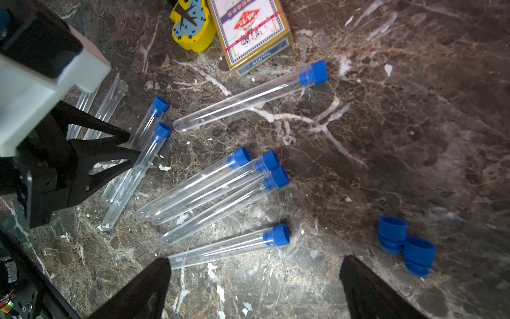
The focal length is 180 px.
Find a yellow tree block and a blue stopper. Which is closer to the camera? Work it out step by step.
Yellow tree block: at (194, 31), depth ≈ 18.6 cm
Blue stopper: at (277, 236), depth ≈ 14.6 cm
Depths: 14.6 < 18.6
Answer: blue stopper
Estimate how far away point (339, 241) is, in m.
0.142
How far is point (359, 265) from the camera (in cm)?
8.3
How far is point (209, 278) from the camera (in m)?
0.185
